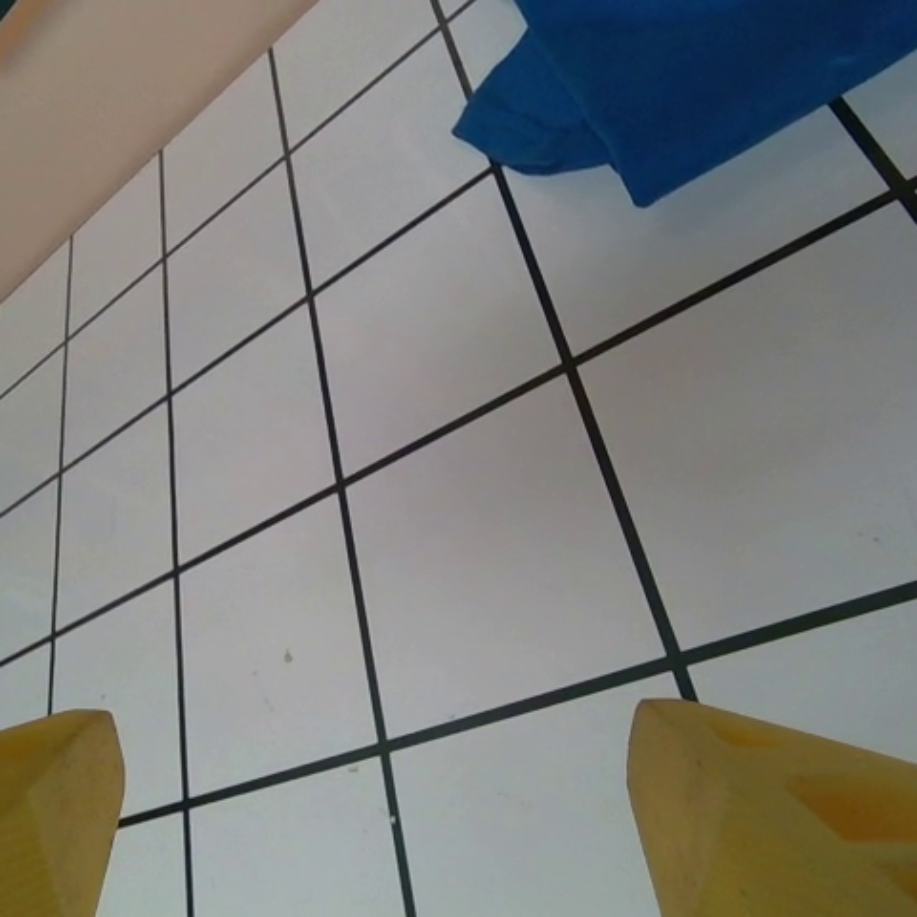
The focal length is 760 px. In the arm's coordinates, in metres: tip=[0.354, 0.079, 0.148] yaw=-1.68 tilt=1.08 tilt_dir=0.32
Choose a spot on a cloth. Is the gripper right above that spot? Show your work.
Cloth: at (658, 90)
Spot straight below the gripper: (707, 792)
Offset right in the picture ~ 0.038 m (as if seen from straight overhead; perspective puts the point's pixel left of the landing spot)
Offset up in the picture ~ 0.195 m
Picture right, in the arm's axes = (cos(yaw), sin(yaw)) = (cos(-1.68), sin(-1.68)) = (-0.109, -0.994)
Picture up, in the arm's axes = (-sin(yaw), cos(yaw)) = (0.994, -0.109)
Move = offset right * picture right + offset up * picture up = 0.038 * (-0.109, -0.994) + 0.195 * (0.994, -0.109) = (0.190, -0.059) m
Target = tip + move = (0.354, 0.079) + (0.190, -0.059) = (0.544, 0.020) m
Length of the move = sqrt(0.190**2 + (-0.059)**2) = 0.199 m
Lined up (within 0.02 m)? 0.199 >= 0.02, so no
